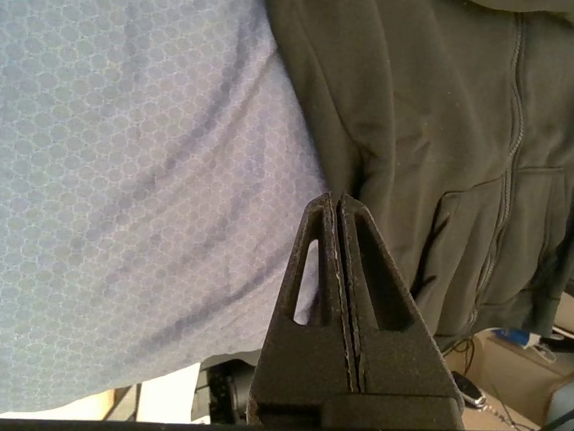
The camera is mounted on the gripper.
Out of pixel (58, 233) and pixel (539, 395), which is closer in? Answer: pixel (58, 233)
Depth check: which is nearer the camera, pixel (151, 242) or pixel (498, 42)? Answer: pixel (151, 242)
Which of pixel (467, 118) and pixel (134, 101) is the camera farther from? Answer: pixel (467, 118)
